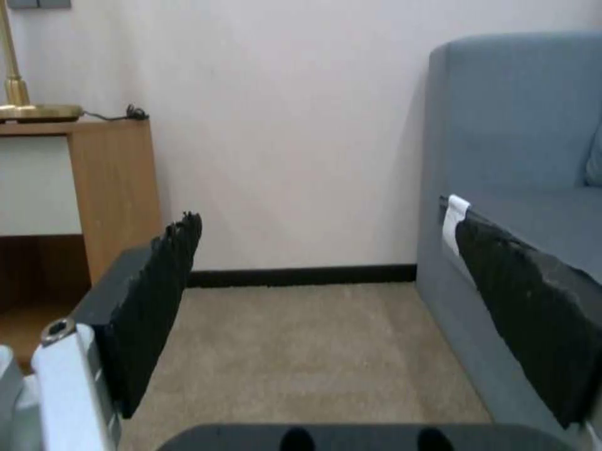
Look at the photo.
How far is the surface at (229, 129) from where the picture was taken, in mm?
961 mm

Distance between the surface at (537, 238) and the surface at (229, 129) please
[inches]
31.9 in

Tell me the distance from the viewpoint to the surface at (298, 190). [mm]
998 mm

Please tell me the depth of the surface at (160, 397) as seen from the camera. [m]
0.665 m

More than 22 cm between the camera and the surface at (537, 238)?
yes

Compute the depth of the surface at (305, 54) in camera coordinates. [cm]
92.2 cm

